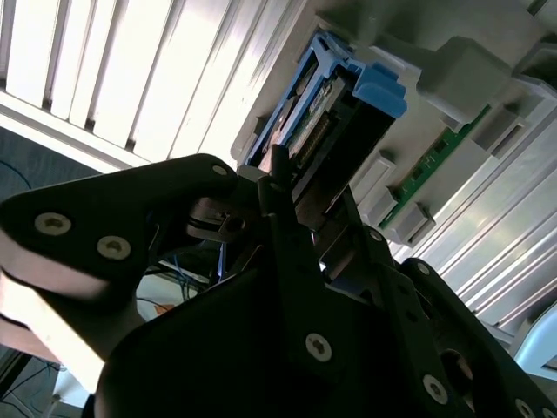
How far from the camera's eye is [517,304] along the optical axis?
15.99 inches

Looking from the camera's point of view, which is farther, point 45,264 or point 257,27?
point 257,27

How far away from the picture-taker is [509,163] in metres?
0.32

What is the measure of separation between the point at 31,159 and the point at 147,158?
1208 millimetres

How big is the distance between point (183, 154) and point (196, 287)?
1069mm

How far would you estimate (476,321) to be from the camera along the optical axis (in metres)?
0.10

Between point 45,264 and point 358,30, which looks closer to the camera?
point 45,264

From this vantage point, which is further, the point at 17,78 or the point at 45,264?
the point at 17,78

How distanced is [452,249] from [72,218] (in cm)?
38.1

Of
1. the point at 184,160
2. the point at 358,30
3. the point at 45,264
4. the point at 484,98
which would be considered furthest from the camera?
the point at 358,30

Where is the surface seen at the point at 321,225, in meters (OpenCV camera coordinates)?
(0.018, 0.007, 0.141)

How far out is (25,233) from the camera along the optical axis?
0.06m

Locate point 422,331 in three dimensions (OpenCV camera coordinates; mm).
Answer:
(35, 30, 82)

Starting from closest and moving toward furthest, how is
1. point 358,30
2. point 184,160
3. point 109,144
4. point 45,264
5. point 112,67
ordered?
point 45,264, point 184,160, point 358,30, point 112,67, point 109,144

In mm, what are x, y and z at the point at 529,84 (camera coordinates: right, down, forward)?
(185, -90, 251)

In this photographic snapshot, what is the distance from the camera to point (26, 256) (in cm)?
6.3

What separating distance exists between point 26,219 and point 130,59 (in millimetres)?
265

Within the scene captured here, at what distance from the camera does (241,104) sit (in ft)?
0.99

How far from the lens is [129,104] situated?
12.11 inches

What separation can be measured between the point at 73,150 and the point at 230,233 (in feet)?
0.96

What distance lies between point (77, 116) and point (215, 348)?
32.4 cm

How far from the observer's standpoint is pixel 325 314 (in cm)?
7.4

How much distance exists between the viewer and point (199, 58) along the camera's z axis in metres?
0.28
